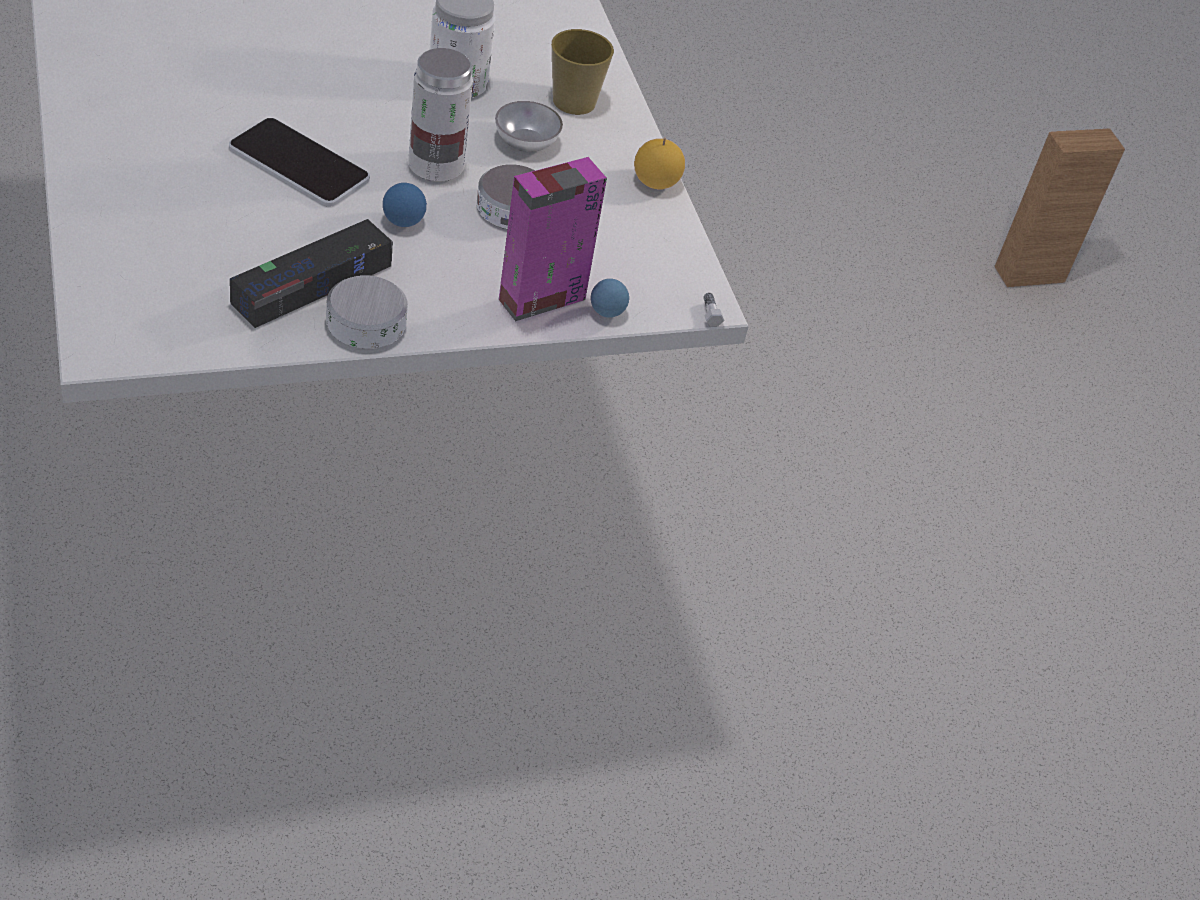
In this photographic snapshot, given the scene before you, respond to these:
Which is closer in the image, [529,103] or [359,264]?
[359,264]

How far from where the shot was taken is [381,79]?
2.099 m

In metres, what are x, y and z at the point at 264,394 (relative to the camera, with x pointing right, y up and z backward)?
(-0.543, 0.090, -2.719)

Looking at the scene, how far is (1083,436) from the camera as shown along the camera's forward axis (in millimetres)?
2920

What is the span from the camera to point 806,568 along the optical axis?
2.627m

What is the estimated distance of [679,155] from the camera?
199.5 cm

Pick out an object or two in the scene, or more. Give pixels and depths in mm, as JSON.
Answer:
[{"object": "bolt", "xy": [712, 311], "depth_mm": 1860}, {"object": "ball", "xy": [404, 204], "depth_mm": 1876}]

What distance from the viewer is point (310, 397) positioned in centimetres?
272.9

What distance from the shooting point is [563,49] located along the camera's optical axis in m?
2.095

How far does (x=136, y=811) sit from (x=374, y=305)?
0.835 meters

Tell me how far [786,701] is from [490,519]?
0.536 metres

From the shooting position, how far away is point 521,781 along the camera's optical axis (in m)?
2.296

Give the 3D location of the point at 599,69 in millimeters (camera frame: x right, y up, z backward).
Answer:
(-1, 465, -2052)

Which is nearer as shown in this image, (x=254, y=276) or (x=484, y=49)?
(x=254, y=276)

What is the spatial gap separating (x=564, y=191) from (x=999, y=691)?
1191mm

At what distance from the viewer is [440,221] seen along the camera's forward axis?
1.929 m

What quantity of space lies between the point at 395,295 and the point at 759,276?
1414 mm

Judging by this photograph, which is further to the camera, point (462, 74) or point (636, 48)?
point (636, 48)
